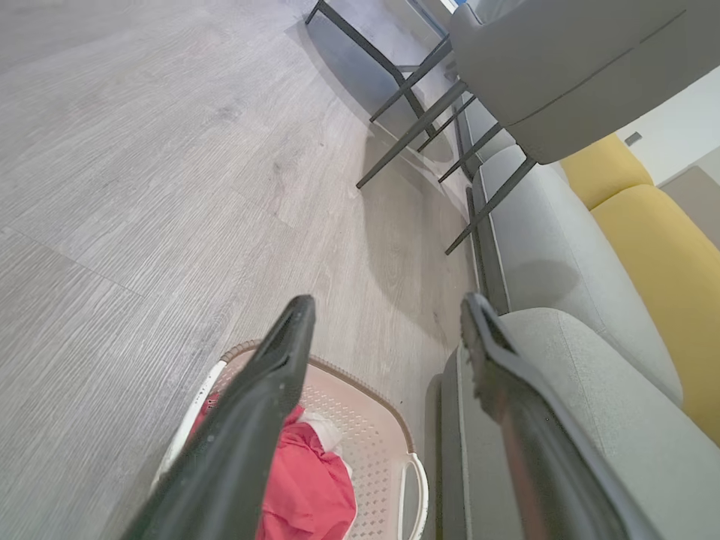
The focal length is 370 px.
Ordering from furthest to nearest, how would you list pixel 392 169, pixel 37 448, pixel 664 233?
1. pixel 664 233
2. pixel 392 169
3. pixel 37 448

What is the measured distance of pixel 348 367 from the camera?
0.708 metres

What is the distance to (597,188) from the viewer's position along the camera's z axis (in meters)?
1.817

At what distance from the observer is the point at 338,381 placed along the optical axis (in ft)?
1.691

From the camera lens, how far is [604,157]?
1.844 metres

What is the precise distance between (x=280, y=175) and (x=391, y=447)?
0.643 metres

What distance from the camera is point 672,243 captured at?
1.434 meters

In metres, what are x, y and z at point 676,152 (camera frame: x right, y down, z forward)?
(1.835, -0.685, 1.894)

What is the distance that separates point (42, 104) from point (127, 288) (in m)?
0.350

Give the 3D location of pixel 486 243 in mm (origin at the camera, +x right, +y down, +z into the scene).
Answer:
(463, -99, 1303)

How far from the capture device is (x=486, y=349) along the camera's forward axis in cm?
8.7

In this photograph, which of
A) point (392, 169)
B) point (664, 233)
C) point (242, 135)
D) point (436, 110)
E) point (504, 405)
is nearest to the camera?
point (504, 405)

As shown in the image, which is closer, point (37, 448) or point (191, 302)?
point (37, 448)

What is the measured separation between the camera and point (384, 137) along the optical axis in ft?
4.564

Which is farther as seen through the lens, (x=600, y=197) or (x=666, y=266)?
(x=600, y=197)

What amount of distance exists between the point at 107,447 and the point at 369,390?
12.11 inches

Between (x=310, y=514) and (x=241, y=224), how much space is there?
509 mm

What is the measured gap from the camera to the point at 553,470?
6.1 cm

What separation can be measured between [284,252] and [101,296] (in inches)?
12.71

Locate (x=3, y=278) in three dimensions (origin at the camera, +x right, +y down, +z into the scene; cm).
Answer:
(-42.1, 1.0, 45.8)

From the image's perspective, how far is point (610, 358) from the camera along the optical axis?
0.634 metres

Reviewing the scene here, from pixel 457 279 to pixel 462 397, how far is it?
55.6 centimetres

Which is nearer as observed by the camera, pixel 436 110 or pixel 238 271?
pixel 238 271
